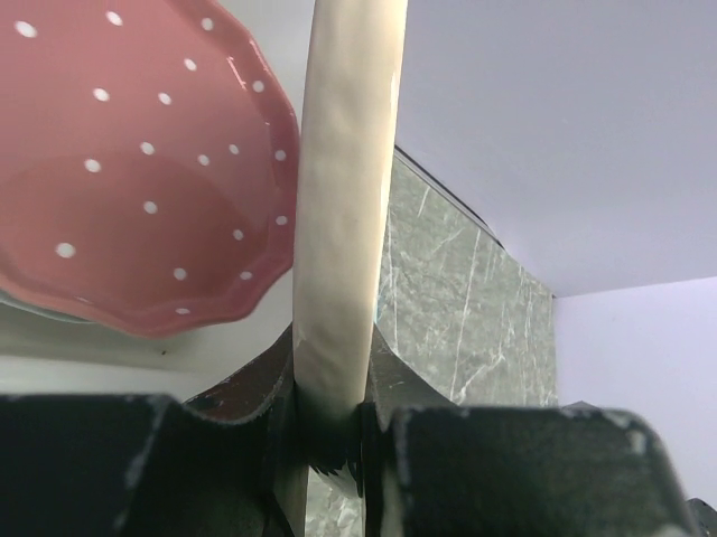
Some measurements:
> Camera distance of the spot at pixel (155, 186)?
21.4 centimeters
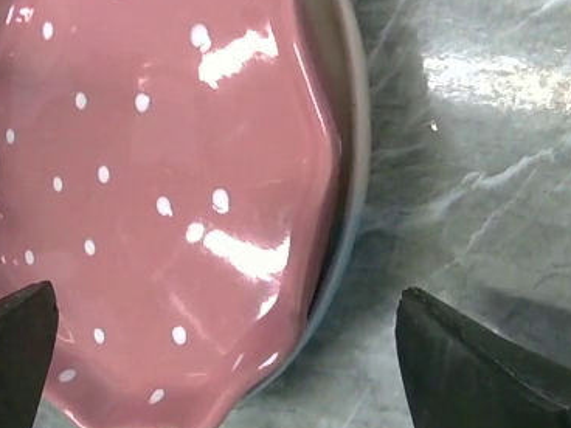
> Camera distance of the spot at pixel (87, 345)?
23.6 centimeters
